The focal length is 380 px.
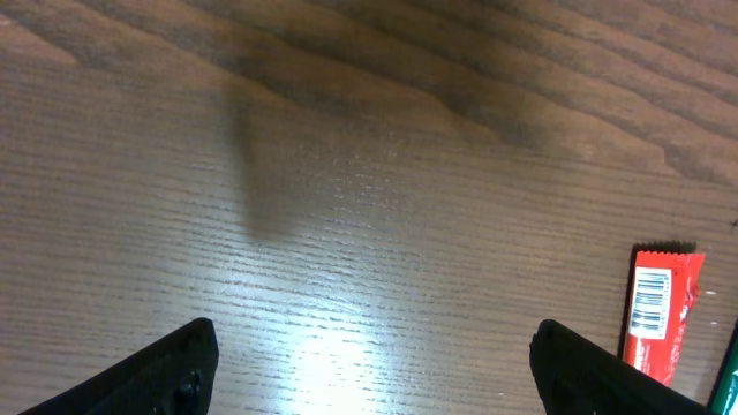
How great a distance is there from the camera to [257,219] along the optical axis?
0.497 ft

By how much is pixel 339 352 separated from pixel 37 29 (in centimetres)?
16.7

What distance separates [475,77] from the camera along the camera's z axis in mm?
150

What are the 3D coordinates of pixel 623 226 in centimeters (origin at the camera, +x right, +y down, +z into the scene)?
(11.5, 0.8, 17.1)

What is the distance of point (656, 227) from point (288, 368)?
181mm

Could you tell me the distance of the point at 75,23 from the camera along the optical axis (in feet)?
0.427

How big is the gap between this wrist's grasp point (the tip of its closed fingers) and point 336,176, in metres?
0.074

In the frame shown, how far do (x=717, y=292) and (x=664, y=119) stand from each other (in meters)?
0.095

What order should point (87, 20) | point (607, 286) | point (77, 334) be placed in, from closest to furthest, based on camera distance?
point (87, 20) < point (77, 334) < point (607, 286)

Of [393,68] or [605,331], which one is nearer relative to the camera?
[393,68]

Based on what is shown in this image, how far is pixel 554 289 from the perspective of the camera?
0.174 metres

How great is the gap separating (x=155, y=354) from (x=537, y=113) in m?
0.155

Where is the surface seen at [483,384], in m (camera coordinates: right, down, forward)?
(0.054, 0.085, 0.180)

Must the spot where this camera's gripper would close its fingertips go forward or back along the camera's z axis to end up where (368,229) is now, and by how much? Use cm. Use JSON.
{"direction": "forward", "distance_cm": 6.3}

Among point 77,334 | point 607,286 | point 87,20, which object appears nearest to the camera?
point 87,20

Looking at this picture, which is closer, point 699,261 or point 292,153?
point 292,153

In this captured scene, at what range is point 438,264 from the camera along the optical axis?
16.5 centimetres

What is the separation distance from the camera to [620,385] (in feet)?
0.206

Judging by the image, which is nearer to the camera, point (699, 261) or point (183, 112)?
point (183, 112)

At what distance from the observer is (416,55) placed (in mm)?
145

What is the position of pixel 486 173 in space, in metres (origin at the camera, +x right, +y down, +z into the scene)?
(0.048, -0.015, 0.158)

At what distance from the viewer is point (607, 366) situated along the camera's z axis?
0.223ft

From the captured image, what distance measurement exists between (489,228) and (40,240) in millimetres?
181

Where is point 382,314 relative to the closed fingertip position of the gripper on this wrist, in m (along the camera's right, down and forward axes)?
(0.005, 0.013, 0.071)

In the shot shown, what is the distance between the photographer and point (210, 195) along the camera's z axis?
0.148 metres

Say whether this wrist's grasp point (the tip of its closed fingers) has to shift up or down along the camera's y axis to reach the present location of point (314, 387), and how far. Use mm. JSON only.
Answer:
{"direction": "down", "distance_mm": 48}

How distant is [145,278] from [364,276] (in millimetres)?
90
